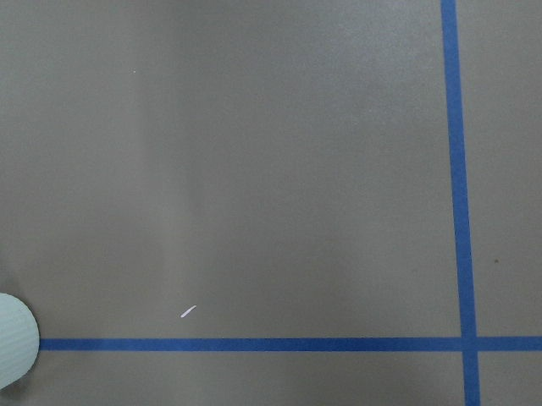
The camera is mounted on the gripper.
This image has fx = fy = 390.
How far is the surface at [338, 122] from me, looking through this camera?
~29cm.

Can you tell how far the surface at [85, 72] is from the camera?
~33cm.

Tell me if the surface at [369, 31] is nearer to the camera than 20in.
Yes.

